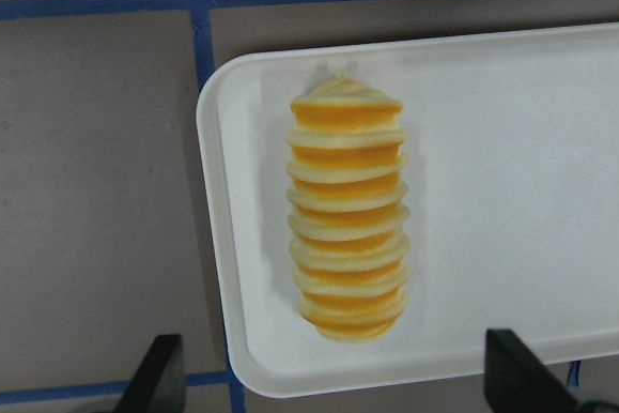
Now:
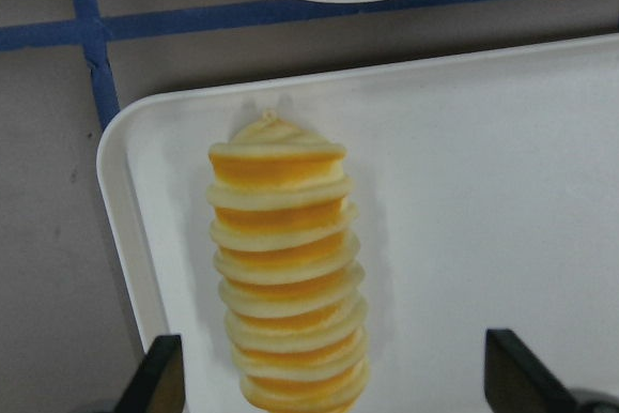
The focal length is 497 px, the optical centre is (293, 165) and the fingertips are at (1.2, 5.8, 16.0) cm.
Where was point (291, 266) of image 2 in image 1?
[357, 197]
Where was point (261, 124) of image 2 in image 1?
[335, 82]
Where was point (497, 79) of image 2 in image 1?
[524, 55]
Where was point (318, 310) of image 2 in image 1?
[375, 236]
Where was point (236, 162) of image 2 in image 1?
[318, 109]
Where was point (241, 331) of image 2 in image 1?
[307, 254]
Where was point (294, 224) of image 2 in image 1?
[363, 161]
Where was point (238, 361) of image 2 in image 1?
[301, 281]
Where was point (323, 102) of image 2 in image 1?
[383, 67]
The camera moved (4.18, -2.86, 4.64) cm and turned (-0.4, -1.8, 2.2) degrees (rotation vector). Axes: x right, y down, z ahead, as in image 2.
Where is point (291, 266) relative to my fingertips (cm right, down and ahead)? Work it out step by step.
Match in image 1: (357, 197)
Lens distortion: small
Without the rotation = (357, 197) rotated by (0.4, 1.8, -2.2) degrees = (374, 191)
Parallax in x = 374 - 291 = 83 px
Pixels from centre = 374 - 293 = 81 px
Depth = (focal length * move right - pixels from centre * move ahead) / parallax = (497 * 4.18 - 81 * 4.64) / 83 = (2077.46 - 375.84) / 83 = 1701.62 / 83 = 20.5 cm
Right of the camera = (x - centre x) * depth / focal length = (291 - 293) * 20.5 / 497 = -0.1 cm
Down from the camera = (y - centre y) * depth / focal length = (266 - 165) * 20.5 / 497 = 4.2 cm
From the fingertips = (right, down, depth) - fingertips = (-0.1, 4.2, 20.5) - (1.2, 5.8, 16.0) = (-1.3, -1.6, 4.5) cm
If I closed now, would that point be between the fingertips? no
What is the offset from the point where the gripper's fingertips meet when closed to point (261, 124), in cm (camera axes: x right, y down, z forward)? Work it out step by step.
Match in image 1: (335, 82)
Lens distortion: small
Without the rotation = (335, 82) rotated by (0.4, 1.8, -2.2) degrees = (348, 76)
Parallax in x = 348 - 261 = 87 px
Pixels from centre = 348 - 293 = 55 px
Depth = (focal length * move right - pixels from centre * move ahead) / parallax = (497 * 4.18 - 55 * 4.64) / 87 = (2077.46 - 255.2) / 87 = 1822.26 / 87 = 20.9 cm
Right of the camera = (x - centre x) * depth / focal length = (261 - 293) * 20.9 / 497 = -1.3 cm
Down from the camera = (y - centre y) * depth / focal length = (124 - 165) * 20.9 / 497 = -1.7 cm
From the fingertips = (right, down, depth) - fingertips = (-1.3, -1.7, 20.9) - (1.2, 5.8, 16.0) = (-2.5, -7.5, 4.9) cm
If I closed now, would that point be between the fingertips? no
